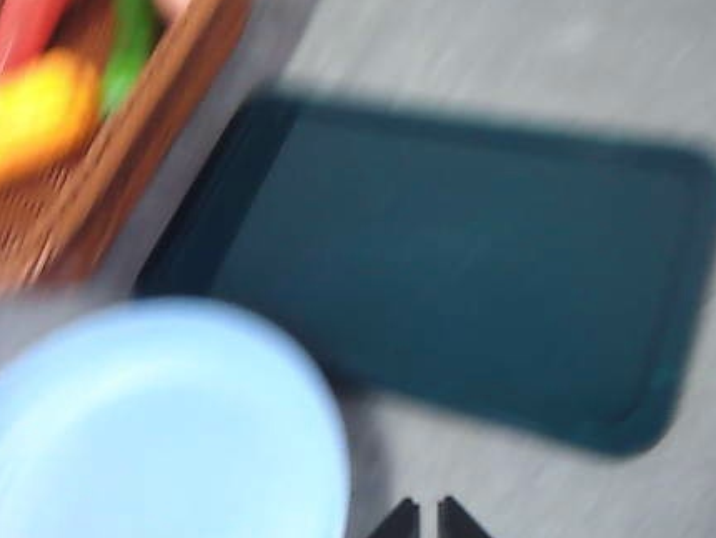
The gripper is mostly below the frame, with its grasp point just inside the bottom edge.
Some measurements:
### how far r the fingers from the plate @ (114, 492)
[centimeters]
26.3

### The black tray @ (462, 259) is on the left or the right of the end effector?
right

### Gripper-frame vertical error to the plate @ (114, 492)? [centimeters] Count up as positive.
-11.6

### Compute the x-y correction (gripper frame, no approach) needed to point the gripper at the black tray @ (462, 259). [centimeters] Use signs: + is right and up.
(1.8, -2.2)

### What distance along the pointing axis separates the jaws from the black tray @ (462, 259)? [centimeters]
24.4

